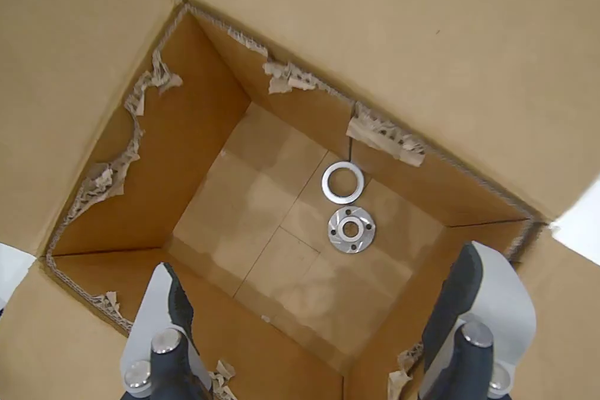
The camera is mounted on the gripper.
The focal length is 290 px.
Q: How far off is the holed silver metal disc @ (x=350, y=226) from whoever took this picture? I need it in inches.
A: 13.7 in
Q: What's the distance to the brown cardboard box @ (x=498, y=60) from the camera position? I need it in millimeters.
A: 167 mm
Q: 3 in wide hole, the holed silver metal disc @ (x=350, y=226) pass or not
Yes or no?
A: yes
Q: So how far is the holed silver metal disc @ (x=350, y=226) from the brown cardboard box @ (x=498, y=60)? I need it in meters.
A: 0.220 m
